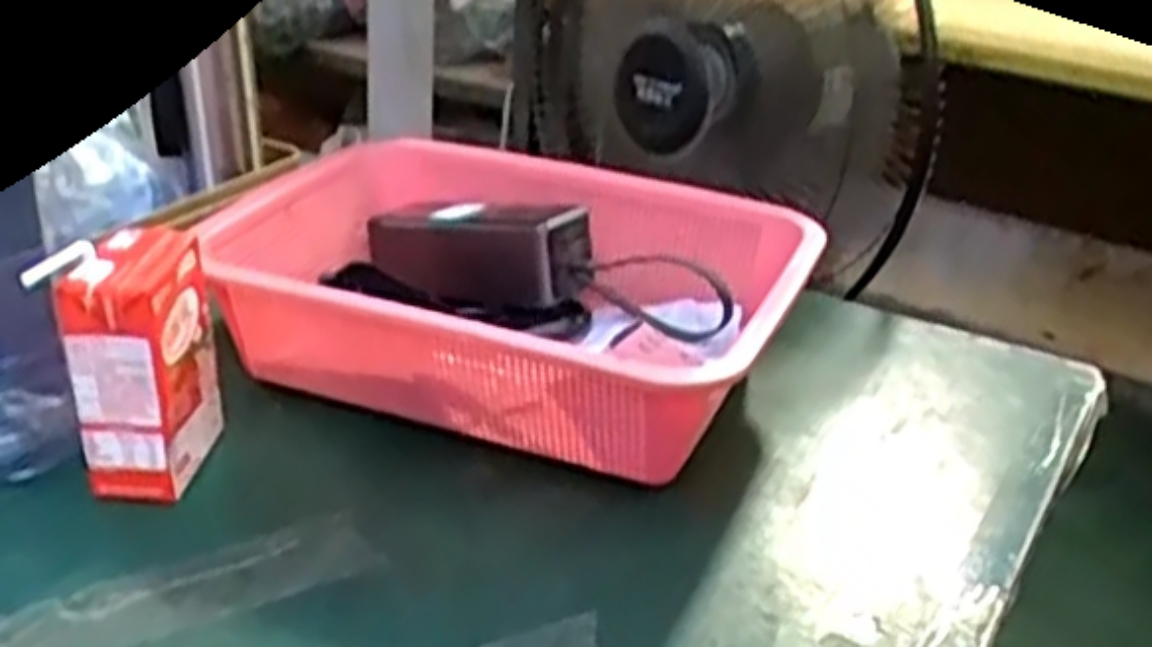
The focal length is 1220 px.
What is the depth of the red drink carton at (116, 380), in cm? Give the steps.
Opposite edges: (105, 238), (172, 502)
Actual size ≈ 12.3 cm
Size in the image = √((172 − 105)² + (502 − 238)²) = 272 px
Distance = focal length × actual size ÷ size in the image = 1220 × 12.3 ÷ 272 = 55.2 cm
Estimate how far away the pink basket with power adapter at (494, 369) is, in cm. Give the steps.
Opposite edges: (201, 221), (755, 361)
Actual size ≈ 30.8 cm
Size in the image = √((755 − 201)² + (361 − 221)²) = 571 px
Distance = focal length × actual size ÷ size in the image = 1220 × 30.8 ÷ 571 = 65.8 cm
